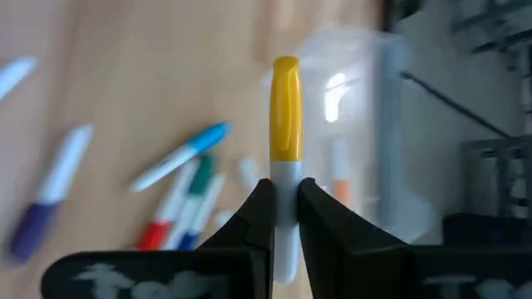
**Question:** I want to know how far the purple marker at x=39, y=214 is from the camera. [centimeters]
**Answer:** 15.7 centimeters

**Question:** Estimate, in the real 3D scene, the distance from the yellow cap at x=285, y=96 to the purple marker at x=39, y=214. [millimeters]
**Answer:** 162 millimeters

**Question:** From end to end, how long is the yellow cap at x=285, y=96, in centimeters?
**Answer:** 3.9 centimeters

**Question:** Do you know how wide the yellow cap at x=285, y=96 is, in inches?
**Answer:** 0.5 inches

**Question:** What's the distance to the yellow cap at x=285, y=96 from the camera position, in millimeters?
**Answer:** 98 millimeters

